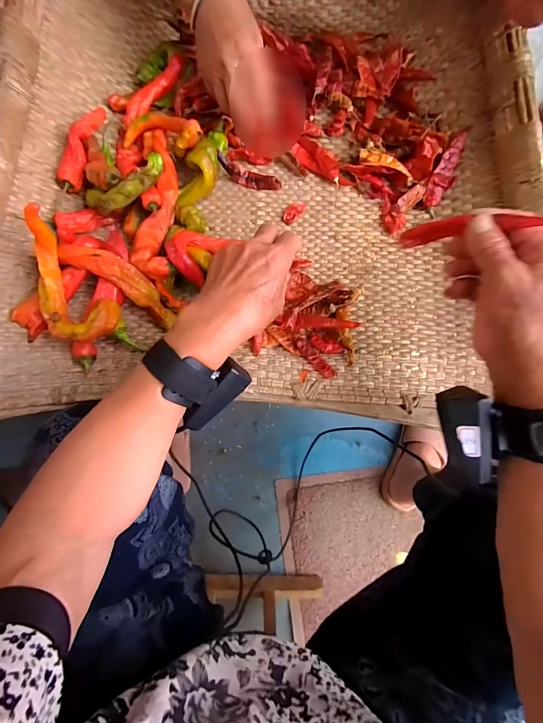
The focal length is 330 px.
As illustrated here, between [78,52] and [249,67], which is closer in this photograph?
[249,67]

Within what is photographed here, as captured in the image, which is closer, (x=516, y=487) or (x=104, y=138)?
(x=516, y=487)

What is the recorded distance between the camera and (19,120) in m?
0.352

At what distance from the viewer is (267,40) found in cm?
47.2

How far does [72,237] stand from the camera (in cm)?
36.6

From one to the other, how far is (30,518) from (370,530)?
0.650m

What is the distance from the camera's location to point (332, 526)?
691mm

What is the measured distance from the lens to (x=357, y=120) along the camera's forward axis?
1.471ft

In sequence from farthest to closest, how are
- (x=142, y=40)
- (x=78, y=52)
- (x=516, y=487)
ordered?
(x=142, y=40) > (x=78, y=52) > (x=516, y=487)

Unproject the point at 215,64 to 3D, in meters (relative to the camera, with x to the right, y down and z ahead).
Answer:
(-0.061, -0.326, 0.361)

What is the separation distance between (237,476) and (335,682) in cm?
44.6

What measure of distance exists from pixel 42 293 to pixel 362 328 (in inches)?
13.44

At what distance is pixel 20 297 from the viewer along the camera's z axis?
0.350 meters

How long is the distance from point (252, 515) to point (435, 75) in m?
0.797

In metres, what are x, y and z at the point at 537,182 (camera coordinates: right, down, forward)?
(0.286, -0.193, 0.360)

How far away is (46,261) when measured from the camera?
0.327m

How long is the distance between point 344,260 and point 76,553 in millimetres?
390

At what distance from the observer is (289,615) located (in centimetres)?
64.8

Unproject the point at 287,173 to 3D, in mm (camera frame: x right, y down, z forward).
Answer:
(21, -248, 438)

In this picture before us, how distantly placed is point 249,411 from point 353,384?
42.0 cm

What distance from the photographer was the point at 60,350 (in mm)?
352

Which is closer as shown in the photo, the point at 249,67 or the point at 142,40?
the point at 249,67

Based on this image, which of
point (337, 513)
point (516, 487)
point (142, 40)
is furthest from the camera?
point (337, 513)
